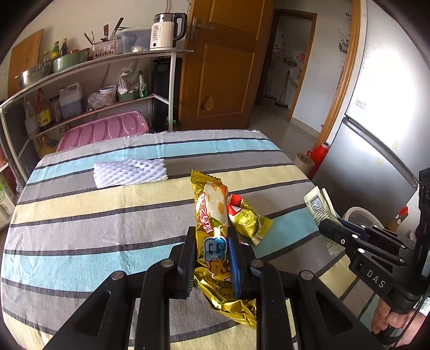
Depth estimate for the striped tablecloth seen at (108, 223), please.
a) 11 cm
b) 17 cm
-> b) 17 cm
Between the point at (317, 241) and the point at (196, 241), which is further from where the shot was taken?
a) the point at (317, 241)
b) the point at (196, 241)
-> a) the point at (317, 241)
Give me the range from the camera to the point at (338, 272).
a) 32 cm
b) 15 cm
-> b) 15 cm
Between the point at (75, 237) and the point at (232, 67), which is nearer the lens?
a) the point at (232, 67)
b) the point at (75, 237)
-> b) the point at (75, 237)
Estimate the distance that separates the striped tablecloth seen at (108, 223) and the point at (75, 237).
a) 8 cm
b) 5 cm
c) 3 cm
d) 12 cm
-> b) 5 cm
